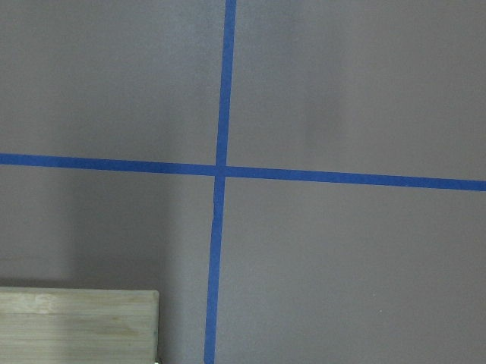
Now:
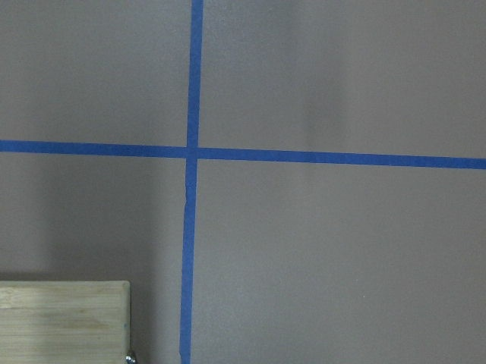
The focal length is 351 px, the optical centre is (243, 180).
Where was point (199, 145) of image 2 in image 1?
[227, 164]
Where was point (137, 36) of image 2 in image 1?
[173, 63]
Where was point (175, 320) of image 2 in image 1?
[200, 329]
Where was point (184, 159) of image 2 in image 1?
[213, 177]
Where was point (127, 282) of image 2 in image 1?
[157, 292]
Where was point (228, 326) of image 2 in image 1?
[250, 336]
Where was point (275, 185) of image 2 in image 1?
[297, 203]
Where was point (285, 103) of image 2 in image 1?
[308, 126]
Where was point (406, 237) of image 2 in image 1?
[421, 255]
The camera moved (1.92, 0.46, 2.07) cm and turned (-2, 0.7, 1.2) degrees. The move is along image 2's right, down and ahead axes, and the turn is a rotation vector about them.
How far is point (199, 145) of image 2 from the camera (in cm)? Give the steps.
In image 1: (227, 164)
Lens distortion: small
Corrected for the turn = (227, 164) rotated by (2, -0.7, -1.2) degrees = (222, 152)
Parallax in x = 222 − 199 = 23 px
Pixels from centre = 222 − 243 = -21 px
Depth = (focal length × move right − pixels from centre × move ahead) / parallax = (351 × 1.92 − (-21) × 2.07) / 23 = (673.92 − (-43.47)) / 23 = 717.39 / 23 = 31.2 cm
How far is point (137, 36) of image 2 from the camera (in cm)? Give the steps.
In image 1: (173, 63)
Lens distortion: small
Corrected for the turn = (173, 63) rotated by (2, -0.7, -1.2) degrees = (165, 50)
Parallax in x = 165 − 137 = 28 px
Pixels from centre = 165 − 243 = -78 px
Depth = (focal length × move right − pixels from centre × move ahead) / parallax = (351 × 1.92 − (-78) × 2.07) / 28 = (673.92 − (-161.46)) / 28 = 835.38 / 28 = 29.8 cm
